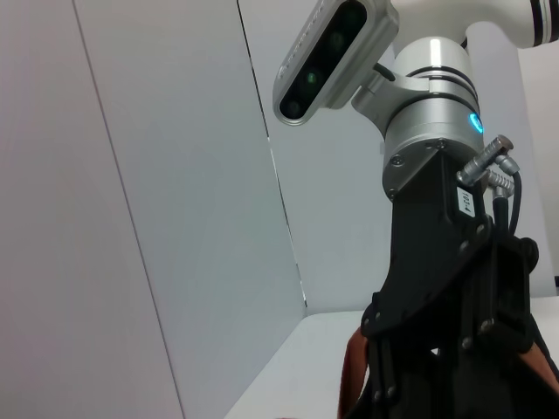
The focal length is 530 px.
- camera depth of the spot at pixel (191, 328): 65.4 cm
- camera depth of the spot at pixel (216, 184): 75.2 cm
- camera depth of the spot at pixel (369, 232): 88.4 cm
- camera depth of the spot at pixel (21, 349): 44.1 cm
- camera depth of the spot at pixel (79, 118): 53.6 cm
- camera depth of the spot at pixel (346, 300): 93.1 cm
